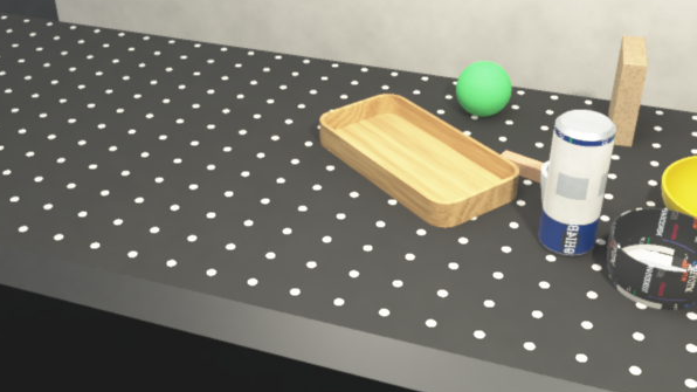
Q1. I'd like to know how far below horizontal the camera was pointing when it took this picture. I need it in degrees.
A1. 34 deg

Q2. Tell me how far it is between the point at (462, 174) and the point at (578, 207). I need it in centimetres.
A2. 17.5 centimeters

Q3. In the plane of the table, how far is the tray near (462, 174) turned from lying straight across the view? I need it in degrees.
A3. 54 deg

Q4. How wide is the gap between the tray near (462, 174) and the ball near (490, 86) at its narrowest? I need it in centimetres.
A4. 5.4 centimeters

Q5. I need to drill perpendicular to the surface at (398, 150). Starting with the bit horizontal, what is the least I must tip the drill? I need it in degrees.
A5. 90 deg

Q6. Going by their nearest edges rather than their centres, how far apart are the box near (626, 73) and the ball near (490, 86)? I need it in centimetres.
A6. 11.8 centimeters

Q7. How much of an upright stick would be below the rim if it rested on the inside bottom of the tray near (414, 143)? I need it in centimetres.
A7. 2.5 centimeters

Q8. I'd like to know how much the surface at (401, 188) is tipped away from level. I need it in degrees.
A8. 89 deg

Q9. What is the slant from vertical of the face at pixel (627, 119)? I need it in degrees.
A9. 0 deg

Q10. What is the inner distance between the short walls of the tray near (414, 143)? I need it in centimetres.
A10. 22.2 centimeters

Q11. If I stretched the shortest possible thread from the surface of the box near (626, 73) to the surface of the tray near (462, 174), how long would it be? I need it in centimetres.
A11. 15.4 centimeters

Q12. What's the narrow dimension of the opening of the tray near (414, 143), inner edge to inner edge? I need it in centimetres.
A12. 10.9 centimeters

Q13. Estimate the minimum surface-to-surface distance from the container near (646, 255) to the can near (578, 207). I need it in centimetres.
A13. 1.6 centimeters

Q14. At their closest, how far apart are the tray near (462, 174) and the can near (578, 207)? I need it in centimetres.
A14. 5.6 centimeters

